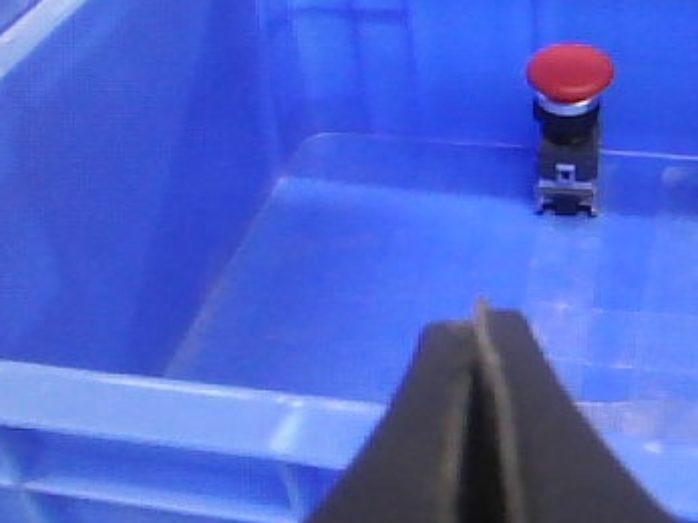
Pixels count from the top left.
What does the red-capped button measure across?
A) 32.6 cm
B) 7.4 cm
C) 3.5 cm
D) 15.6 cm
C) 3.5 cm
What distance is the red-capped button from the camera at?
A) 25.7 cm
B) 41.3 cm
B) 41.3 cm
